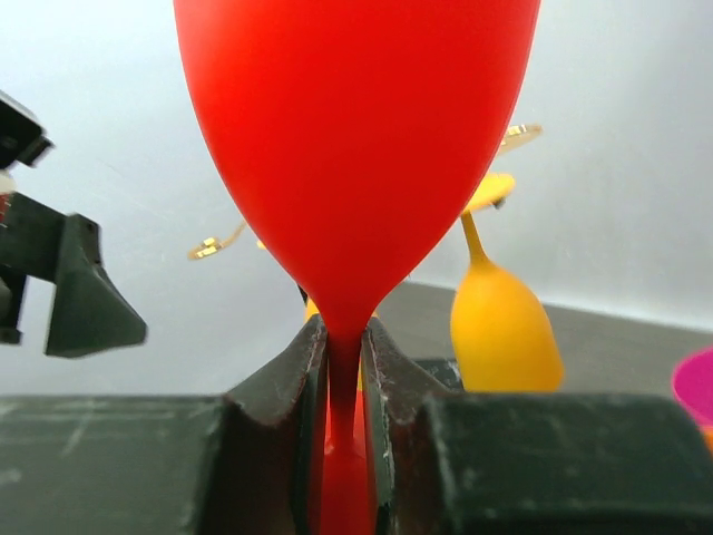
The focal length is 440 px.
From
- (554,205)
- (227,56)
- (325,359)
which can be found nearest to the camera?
(227,56)

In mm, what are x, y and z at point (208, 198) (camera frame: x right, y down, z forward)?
(-257, -133, 793)

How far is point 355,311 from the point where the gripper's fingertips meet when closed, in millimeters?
39

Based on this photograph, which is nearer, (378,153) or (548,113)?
(378,153)

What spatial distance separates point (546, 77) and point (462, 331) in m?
0.407

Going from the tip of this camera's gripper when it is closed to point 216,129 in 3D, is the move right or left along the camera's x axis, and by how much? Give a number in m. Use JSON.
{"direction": "left", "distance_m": 0.025}

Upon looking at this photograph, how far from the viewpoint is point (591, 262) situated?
0.625m

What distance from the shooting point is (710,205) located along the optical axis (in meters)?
0.482

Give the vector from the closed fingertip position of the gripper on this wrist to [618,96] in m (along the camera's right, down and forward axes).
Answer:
(0.316, -0.224, 0.357)

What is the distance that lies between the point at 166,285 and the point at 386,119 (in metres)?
0.762

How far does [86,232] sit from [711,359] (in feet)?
1.360

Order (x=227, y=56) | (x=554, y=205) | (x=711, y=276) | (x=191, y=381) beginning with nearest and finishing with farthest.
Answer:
(x=227, y=56) < (x=711, y=276) < (x=554, y=205) < (x=191, y=381)

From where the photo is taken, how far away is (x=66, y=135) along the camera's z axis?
61.7 cm

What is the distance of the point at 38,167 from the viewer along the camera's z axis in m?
0.603

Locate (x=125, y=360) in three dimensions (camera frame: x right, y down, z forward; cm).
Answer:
(-38.4, 15.0, 74.1)

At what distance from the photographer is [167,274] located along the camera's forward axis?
76.5 cm

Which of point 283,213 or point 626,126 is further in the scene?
point 626,126

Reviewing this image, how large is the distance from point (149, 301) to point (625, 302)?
29.33 inches

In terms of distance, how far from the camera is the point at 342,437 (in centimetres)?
12.5

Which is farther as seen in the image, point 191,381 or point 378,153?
point 191,381

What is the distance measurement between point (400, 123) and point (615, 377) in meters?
0.529

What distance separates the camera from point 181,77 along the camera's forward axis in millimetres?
717

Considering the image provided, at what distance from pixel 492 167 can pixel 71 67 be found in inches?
24.72

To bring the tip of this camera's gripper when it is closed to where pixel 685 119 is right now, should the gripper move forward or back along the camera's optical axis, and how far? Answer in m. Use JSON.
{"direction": "forward", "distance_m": 0.316}

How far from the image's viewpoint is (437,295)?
85.4cm

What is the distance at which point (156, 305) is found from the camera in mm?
760

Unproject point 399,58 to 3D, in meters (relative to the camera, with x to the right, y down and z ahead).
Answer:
(0.008, -0.037, 0.075)
